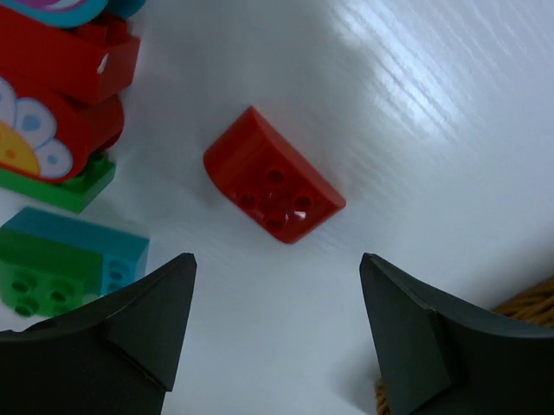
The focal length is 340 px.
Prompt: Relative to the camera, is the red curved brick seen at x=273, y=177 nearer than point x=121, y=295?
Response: no

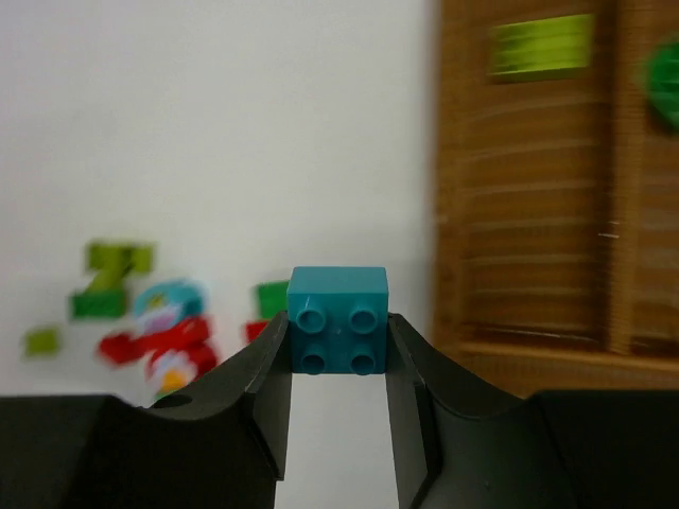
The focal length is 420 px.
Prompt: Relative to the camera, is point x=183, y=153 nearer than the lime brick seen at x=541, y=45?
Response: no

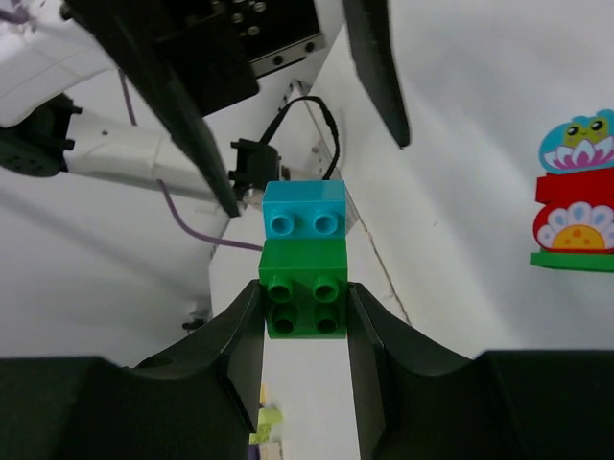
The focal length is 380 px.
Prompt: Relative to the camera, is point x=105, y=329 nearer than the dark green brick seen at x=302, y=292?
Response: no

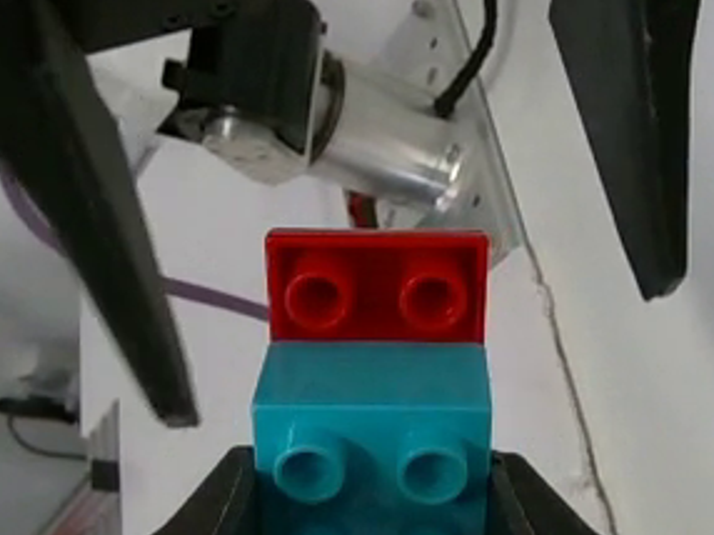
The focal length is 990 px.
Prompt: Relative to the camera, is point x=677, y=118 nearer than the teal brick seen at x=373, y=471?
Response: no

